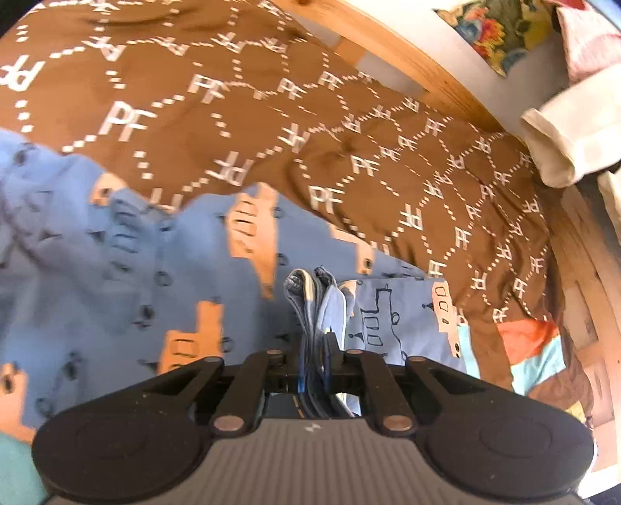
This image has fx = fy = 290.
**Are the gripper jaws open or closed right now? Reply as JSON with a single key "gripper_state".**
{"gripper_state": "closed"}

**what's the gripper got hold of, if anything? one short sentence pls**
It is pinching a folded bit of blue patterned fabric.

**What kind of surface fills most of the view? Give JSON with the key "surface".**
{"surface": "patterned fabric bedding"}

**I'd like the distance from the camera to the surface at 160,111. [metres] Use a full sentence.**
The surface at 160,111 has a depth from the camera of 0.157 m.

**Checking: how far is the brown patterned blanket seen at 232,78 from my camera right now? [metres] Use a full sentence.**
Measured from the camera, the brown patterned blanket seen at 232,78 is 0.217 m away.

